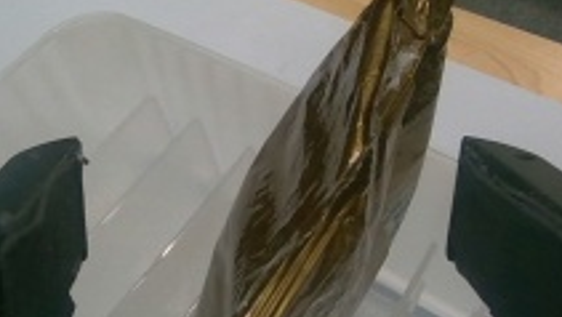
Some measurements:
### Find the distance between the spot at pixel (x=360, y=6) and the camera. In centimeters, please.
38.3 cm

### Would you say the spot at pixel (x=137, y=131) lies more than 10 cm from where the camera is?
yep

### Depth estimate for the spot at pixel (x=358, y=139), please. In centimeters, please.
11.0 cm

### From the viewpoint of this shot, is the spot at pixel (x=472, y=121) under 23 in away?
yep

